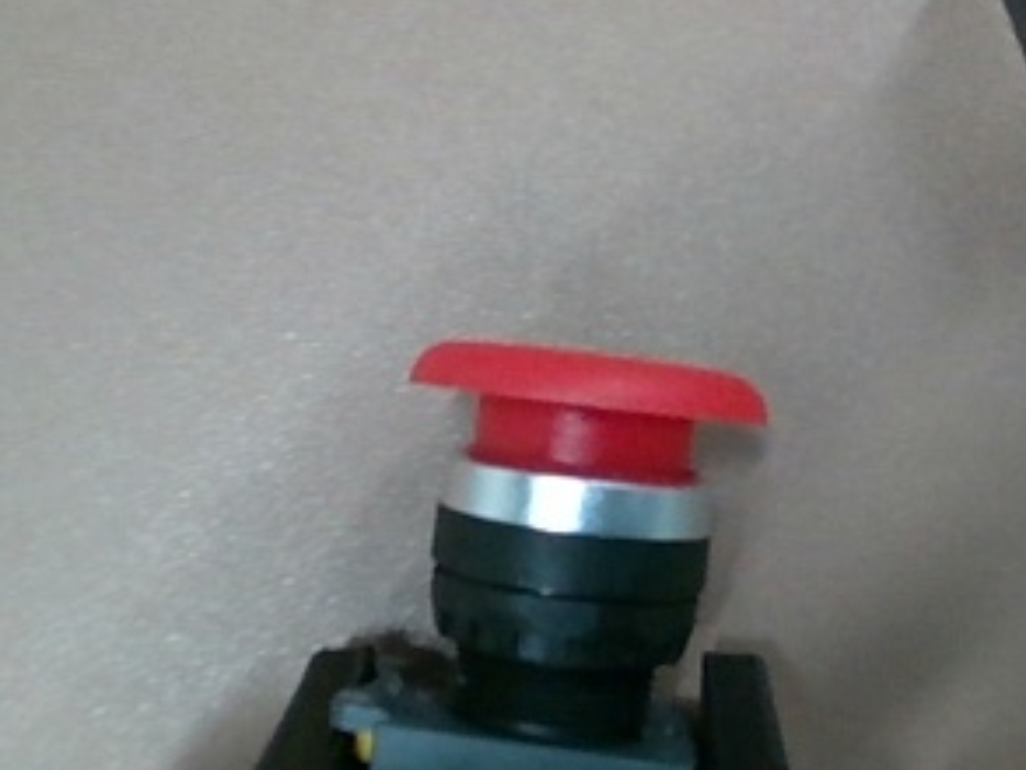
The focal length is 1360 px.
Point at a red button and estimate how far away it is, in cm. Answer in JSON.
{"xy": [583, 386], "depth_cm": 13.6}
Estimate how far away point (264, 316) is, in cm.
17.1
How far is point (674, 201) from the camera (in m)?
0.17
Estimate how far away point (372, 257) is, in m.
0.17
